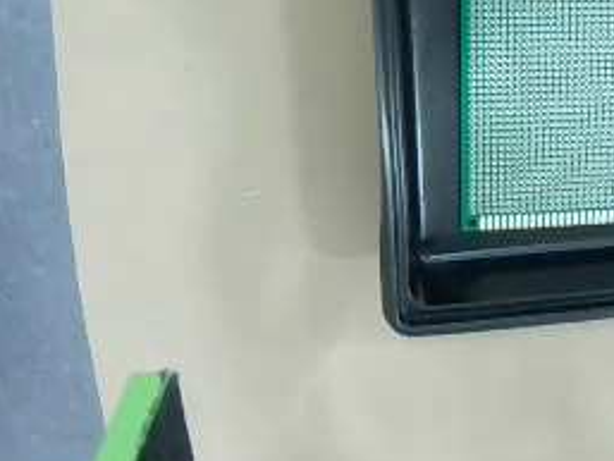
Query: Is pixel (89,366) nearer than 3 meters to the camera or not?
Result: Yes.
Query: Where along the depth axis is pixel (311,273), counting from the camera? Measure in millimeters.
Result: Depth: 304 millimeters.
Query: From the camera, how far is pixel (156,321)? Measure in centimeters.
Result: Roughly 31.7 centimeters.
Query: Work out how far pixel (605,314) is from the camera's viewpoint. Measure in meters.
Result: Estimated at 0.273 meters.
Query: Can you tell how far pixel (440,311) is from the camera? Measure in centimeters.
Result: I'd say 27.4 centimeters.
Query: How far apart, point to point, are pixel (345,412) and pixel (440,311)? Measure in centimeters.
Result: Approximately 7.8 centimeters.
